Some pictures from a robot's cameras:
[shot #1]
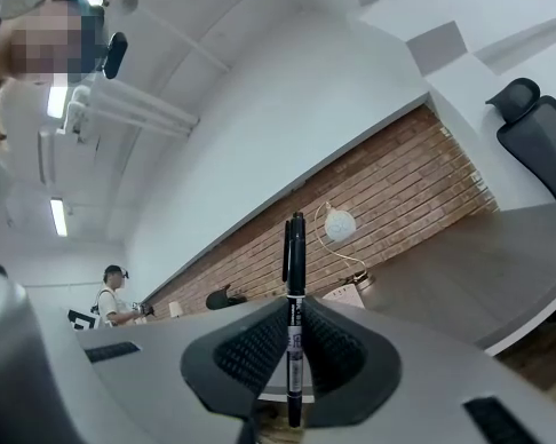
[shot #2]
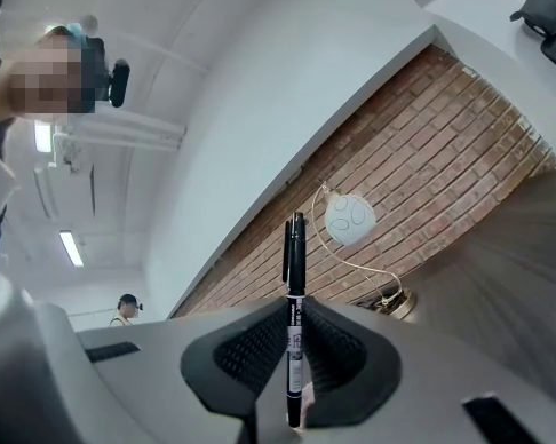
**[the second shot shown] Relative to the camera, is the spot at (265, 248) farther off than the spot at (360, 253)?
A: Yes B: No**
A

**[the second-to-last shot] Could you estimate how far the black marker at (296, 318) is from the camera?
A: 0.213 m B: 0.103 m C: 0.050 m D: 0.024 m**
B

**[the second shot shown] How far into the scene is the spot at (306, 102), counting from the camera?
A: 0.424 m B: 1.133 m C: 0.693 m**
C

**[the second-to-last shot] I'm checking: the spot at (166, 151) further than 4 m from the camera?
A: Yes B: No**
B

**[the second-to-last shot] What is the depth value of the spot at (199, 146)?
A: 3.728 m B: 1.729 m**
B

